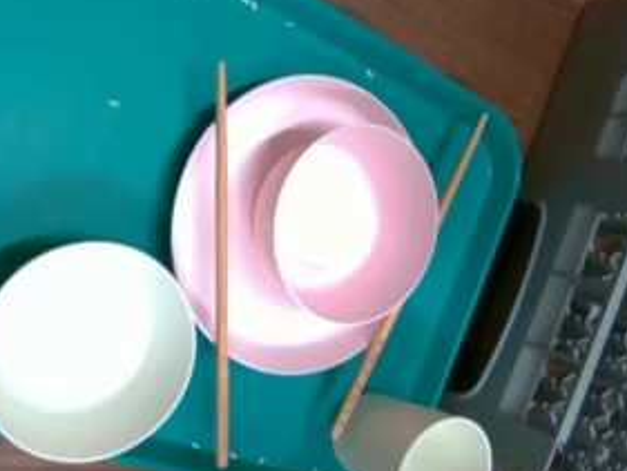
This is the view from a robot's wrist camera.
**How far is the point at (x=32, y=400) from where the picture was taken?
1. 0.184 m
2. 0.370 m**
2

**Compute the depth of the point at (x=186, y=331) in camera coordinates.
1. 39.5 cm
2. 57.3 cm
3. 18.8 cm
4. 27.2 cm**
1

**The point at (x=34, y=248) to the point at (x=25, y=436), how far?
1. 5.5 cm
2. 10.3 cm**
2

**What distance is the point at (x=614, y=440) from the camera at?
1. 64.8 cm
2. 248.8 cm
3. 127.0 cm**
1

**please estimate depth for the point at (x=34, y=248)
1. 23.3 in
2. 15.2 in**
2

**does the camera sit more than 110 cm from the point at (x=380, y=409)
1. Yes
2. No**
2

